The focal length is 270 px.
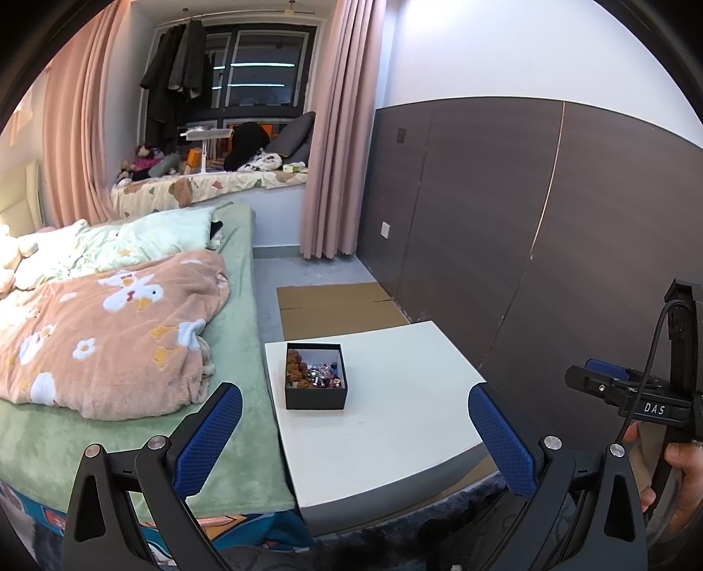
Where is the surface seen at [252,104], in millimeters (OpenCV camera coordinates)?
(-1002, -1996, 1998)

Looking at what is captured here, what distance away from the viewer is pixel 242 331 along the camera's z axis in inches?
23.83

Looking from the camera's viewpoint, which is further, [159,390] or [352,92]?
[352,92]

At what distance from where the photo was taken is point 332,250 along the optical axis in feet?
6.445

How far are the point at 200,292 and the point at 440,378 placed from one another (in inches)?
24.98

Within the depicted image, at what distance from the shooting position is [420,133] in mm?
1200

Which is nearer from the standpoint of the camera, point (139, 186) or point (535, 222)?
point (535, 222)

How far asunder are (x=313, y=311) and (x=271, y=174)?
1.029 meters

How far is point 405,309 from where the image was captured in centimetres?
154.2

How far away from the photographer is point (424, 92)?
1.146m

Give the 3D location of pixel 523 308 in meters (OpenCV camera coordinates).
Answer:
(0.579, 0.011, 0.791)

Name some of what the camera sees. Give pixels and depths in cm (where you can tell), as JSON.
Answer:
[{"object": "small black open box", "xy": [314, 395], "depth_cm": 43.2}, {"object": "white low table", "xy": [396, 395], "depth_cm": 50.4}, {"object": "green sheet", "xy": [132, 439]}, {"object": "brown bead bracelet", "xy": [295, 368]}, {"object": "dark panelled wall", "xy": [527, 220], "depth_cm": 73.2}]

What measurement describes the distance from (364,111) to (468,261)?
49.88 inches

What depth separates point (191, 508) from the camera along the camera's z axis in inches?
9.87

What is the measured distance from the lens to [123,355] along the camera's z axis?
0.362 m

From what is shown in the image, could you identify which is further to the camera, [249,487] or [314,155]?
[314,155]

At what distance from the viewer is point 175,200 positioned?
1.469 metres

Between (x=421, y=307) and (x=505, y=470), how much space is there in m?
1.358
